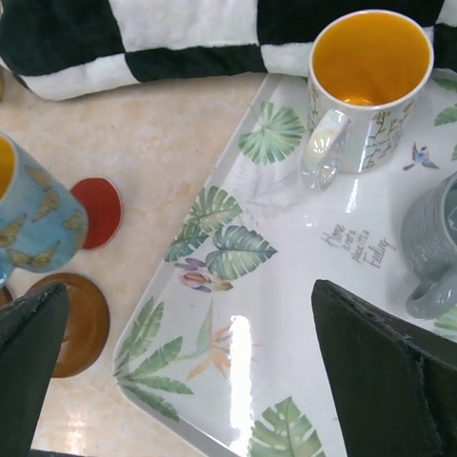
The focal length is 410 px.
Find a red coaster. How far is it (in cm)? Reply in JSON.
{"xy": [94, 190], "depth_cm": 47.5}
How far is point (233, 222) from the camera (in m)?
0.42
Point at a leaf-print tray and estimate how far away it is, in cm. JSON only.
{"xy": [221, 370], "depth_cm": 38.8}
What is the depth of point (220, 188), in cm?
43.5
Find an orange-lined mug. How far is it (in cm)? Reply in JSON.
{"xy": [372, 48], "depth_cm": 34.0}
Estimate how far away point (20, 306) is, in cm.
11.3
